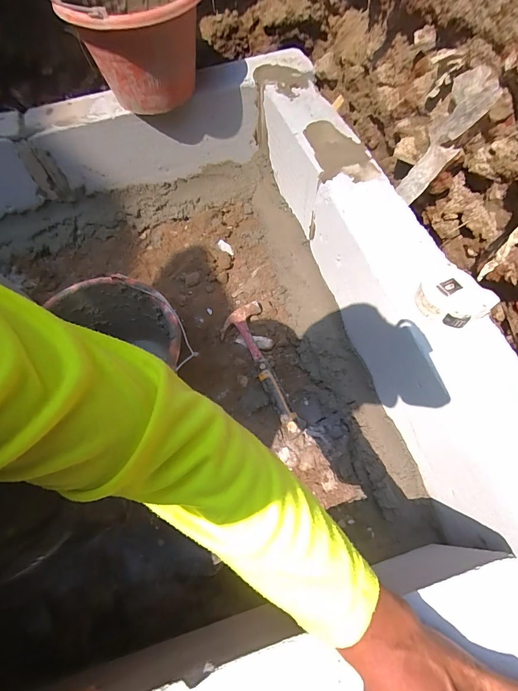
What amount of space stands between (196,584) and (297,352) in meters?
0.42

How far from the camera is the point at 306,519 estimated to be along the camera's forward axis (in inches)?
9.66

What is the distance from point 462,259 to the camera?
22.17 inches

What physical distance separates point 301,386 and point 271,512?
1.437 feet

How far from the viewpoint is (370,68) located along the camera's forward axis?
0.63 meters

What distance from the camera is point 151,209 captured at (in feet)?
2.70

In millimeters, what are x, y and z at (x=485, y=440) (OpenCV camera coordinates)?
(258, 108, 390)

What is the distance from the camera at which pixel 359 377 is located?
595 millimetres

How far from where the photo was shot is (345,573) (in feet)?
0.82

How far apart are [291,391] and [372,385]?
0.16m

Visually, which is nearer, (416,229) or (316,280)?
(416,229)

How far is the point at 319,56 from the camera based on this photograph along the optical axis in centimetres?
81.4

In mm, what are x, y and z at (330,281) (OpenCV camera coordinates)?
(131, -116, 623)

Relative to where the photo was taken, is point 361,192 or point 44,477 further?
point 361,192

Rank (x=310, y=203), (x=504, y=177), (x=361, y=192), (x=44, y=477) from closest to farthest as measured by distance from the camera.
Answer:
1. (x=44, y=477)
2. (x=504, y=177)
3. (x=361, y=192)
4. (x=310, y=203)

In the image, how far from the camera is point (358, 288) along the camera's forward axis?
528mm

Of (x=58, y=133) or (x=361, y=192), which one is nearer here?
(x=361, y=192)

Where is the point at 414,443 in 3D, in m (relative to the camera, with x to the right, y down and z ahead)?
(0.218, 0.137, 0.477)

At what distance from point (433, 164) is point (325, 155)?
18.1 centimetres

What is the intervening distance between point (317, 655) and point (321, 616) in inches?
3.06

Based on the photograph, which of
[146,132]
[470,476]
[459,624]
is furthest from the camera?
[146,132]

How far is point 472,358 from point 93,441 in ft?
1.35

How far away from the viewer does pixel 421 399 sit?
43.2 centimetres
